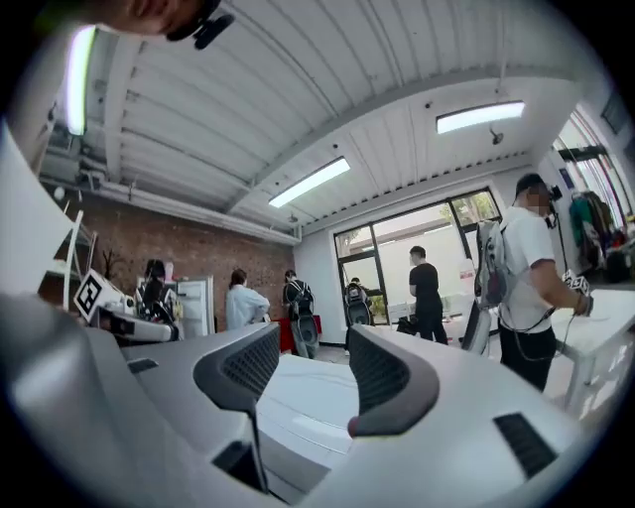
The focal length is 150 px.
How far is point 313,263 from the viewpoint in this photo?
3727mm

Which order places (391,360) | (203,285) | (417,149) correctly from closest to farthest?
(391,360), (203,285), (417,149)

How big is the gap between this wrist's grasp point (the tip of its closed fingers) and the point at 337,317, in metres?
3.41

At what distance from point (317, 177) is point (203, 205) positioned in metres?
2.19

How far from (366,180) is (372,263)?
1.73 m

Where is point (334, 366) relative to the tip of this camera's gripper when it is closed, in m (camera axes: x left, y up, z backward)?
(-0.060, -0.295, -0.277)

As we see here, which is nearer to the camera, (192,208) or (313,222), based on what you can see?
(192,208)

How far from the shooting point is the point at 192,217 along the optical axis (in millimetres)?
1947

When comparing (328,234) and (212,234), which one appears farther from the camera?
(328,234)

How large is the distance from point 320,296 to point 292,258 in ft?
4.24

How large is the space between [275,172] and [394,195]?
224.6 centimetres

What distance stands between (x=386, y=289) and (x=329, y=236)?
175.0 centimetres

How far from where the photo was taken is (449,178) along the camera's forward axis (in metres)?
2.06

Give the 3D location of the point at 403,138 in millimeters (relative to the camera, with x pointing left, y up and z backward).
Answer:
(-1106, 1447, -1496)

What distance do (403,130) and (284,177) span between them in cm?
173.3

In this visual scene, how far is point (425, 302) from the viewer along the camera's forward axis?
1.53m

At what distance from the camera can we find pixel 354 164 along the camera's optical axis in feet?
6.44

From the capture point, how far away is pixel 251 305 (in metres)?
1.46

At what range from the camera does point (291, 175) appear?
81.04 inches

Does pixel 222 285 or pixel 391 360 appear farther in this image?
pixel 222 285

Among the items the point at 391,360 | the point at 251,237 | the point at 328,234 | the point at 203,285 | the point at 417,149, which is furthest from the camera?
the point at 328,234

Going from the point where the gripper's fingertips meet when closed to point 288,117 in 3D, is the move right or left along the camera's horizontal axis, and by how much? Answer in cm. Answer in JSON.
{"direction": "left", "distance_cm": 28.8}

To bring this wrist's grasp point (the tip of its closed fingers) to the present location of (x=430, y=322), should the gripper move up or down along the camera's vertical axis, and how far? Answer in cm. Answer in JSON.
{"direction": "down", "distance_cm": 82.1}

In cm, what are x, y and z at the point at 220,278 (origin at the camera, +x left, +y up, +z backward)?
(167.9, -47.7, -232.8)

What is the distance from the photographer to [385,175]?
86.82 inches

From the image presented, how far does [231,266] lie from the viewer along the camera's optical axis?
2.56 metres

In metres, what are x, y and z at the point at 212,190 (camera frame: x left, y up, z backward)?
(1.668, 0.977, -2.017)
